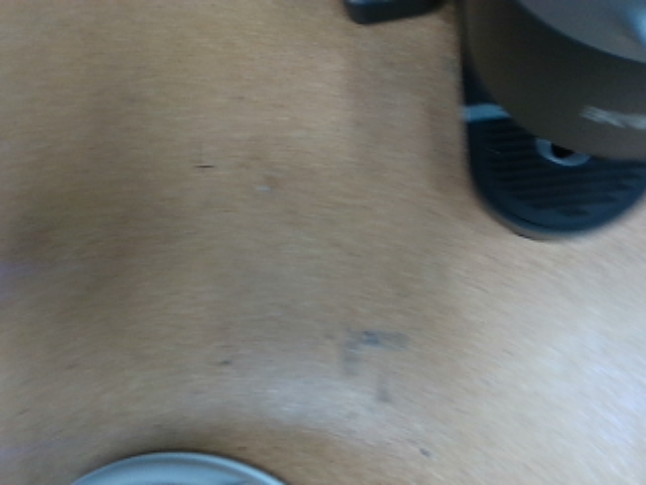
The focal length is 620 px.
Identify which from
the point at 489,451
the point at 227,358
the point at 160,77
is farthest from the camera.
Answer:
the point at 160,77

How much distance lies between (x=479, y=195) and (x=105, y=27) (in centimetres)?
33.2

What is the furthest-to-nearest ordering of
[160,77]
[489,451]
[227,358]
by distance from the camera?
1. [160,77]
2. [227,358]
3. [489,451]

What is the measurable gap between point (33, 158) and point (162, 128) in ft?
0.372

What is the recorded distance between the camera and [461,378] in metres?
0.404

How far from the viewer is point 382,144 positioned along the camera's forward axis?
43.9 cm

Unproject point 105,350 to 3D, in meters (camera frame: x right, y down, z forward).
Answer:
(-0.168, 0.081, 0.462)

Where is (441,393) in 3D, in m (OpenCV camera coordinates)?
(0.071, 0.099, 0.405)

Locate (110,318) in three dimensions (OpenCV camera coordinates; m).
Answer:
(-0.167, 0.057, 0.465)

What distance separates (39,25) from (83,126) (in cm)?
10.5

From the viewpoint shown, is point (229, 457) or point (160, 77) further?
point (160, 77)

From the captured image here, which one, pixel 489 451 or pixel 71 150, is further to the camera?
pixel 71 150

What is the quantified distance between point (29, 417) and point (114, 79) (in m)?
0.268

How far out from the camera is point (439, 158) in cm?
42.9

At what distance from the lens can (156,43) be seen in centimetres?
49.4

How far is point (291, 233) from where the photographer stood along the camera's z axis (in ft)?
1.457

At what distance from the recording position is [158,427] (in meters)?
0.443

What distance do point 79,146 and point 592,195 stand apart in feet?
1.246

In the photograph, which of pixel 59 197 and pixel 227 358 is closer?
pixel 227 358

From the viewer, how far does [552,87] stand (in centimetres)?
18.4

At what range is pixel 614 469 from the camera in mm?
377

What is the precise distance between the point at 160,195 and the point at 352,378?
20.0cm

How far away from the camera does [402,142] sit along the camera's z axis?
0.437m
